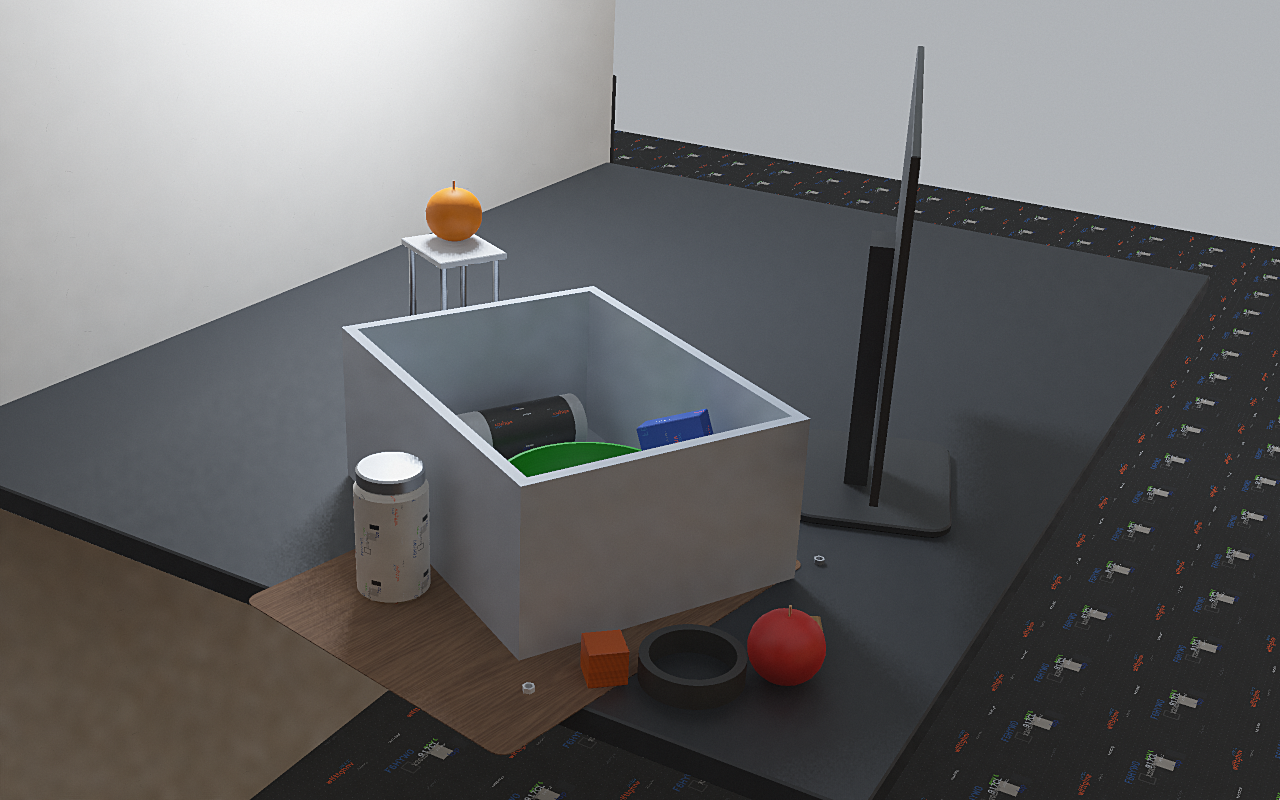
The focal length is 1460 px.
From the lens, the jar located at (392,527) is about 130 cm away.
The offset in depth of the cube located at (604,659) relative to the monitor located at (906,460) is -42 cm.
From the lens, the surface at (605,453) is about 152 cm away.
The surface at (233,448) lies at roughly 162 cm from the camera.
